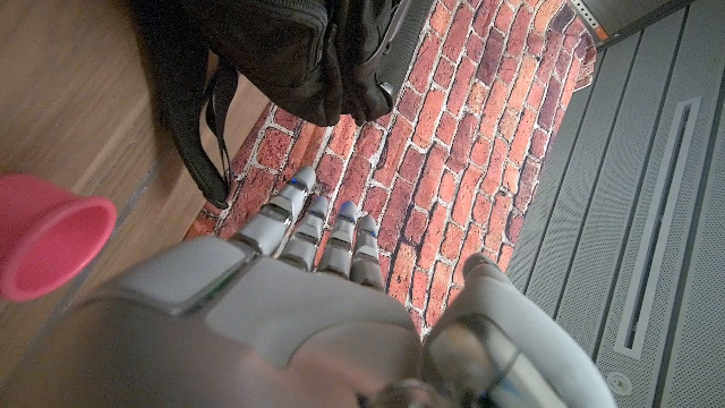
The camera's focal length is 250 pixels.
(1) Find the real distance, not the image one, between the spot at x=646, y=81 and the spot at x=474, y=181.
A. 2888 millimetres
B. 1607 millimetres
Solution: B
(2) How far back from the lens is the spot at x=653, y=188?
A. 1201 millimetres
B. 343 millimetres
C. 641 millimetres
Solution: A
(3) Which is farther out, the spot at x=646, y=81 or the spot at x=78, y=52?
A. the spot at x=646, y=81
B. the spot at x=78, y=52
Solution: A
